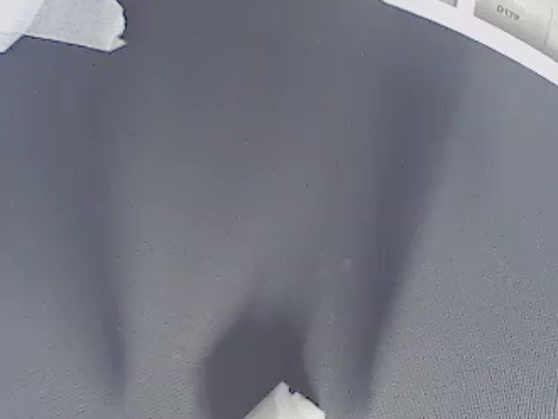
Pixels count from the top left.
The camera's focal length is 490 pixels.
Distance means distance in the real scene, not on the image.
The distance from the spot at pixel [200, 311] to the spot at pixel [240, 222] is 0.8 in.
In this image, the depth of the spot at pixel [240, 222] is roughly 4.0 in.
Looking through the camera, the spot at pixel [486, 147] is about 4.0 in away.
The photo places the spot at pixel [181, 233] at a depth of 4.0 in.
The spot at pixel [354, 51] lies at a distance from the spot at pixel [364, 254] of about 1.8 in.
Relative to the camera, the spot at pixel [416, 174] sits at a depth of 4.0 in.
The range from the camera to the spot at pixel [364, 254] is 4.0 in.
